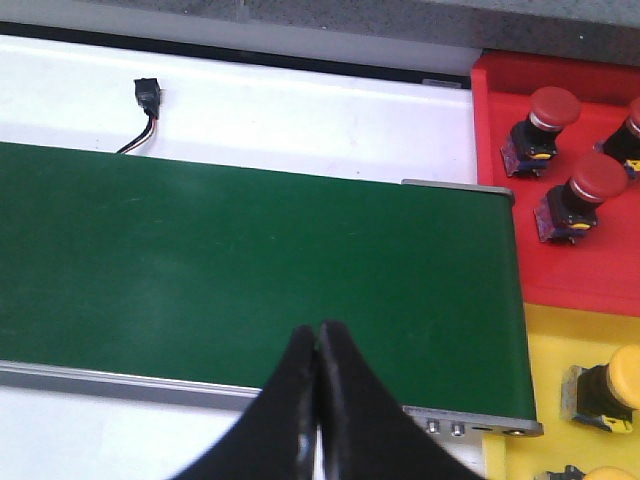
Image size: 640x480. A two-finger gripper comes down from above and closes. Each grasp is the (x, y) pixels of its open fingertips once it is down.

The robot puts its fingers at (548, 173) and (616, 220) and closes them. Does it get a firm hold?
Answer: Yes

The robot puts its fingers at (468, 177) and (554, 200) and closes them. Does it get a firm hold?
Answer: No

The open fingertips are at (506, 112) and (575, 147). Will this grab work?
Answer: Yes

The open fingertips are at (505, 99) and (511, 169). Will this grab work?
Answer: No

